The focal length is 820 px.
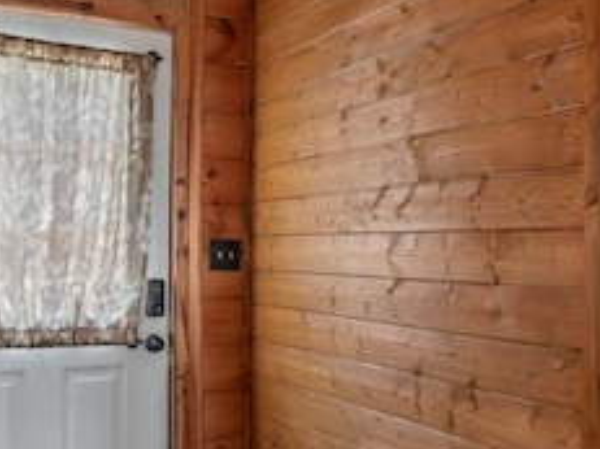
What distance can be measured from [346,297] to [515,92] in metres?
0.95

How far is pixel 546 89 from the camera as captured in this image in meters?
1.85

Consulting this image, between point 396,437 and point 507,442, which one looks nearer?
point 507,442

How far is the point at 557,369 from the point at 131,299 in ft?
6.27

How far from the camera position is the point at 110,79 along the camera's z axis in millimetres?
3259

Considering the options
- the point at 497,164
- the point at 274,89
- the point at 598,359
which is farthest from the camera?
the point at 274,89

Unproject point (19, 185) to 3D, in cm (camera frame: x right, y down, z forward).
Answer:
(-102, -14, 309)

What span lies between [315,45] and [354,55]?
0.93ft

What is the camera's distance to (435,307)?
7.30 ft

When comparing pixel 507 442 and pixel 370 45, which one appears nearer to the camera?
pixel 507 442

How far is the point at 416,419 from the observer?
2281mm

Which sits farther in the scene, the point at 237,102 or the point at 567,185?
the point at 237,102

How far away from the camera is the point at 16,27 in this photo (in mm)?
3131

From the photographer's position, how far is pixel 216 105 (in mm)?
3288

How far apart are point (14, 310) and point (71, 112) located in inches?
30.3

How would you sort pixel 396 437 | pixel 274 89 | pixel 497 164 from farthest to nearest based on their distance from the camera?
pixel 274 89
pixel 396 437
pixel 497 164

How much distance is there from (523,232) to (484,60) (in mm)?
461

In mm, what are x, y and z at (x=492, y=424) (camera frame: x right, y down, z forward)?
(487, 503, 1998)

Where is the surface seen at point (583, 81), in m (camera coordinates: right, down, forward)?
(0.62, -0.31, 1.75)

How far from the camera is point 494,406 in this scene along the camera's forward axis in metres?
1.99

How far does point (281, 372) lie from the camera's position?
3.05 meters

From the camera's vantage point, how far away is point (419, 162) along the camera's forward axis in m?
2.29

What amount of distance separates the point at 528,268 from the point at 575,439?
1.33 ft
